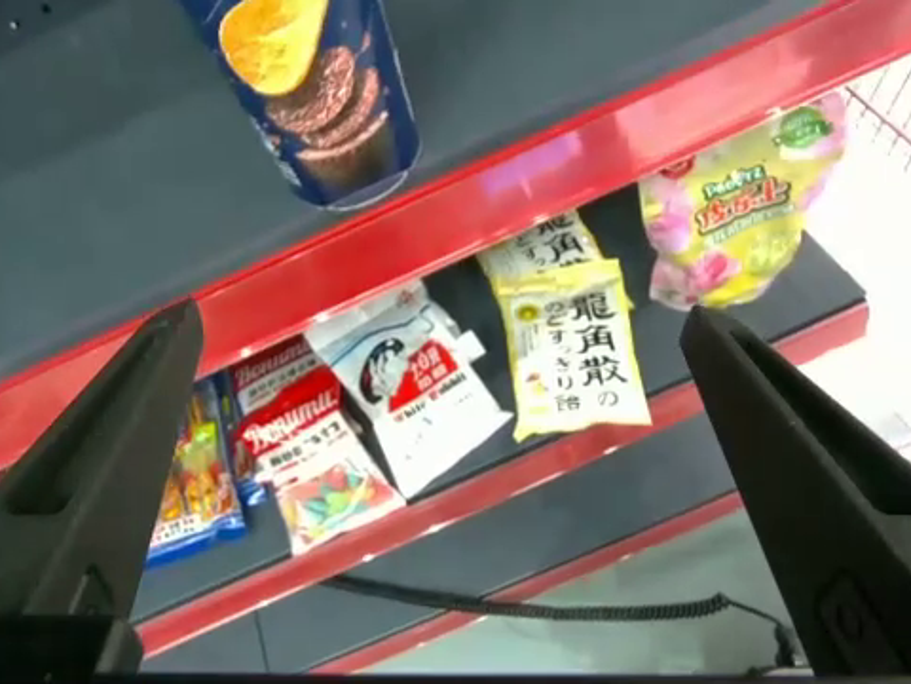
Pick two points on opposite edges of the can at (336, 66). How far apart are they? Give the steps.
Real size ≈ 6.0 cm
Opposite edges: (250, 117), (389, 35)
Size in pixels = √((389 − 250)² + (117 − 35)²) = 161 px
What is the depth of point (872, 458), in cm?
8.7
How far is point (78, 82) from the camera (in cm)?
40.1
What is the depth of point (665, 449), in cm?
96.4
